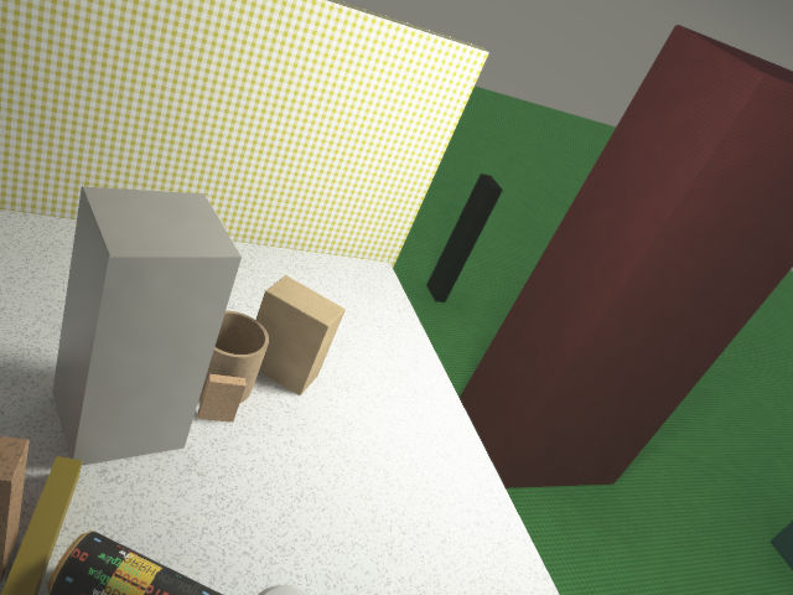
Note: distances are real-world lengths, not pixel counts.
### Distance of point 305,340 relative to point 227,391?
11 centimeters

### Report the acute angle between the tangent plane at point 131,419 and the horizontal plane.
90°

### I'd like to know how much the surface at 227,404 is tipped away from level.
90°

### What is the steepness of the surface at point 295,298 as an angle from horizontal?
1°

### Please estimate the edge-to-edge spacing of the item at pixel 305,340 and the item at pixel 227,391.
8 centimeters

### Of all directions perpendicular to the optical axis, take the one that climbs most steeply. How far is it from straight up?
31°

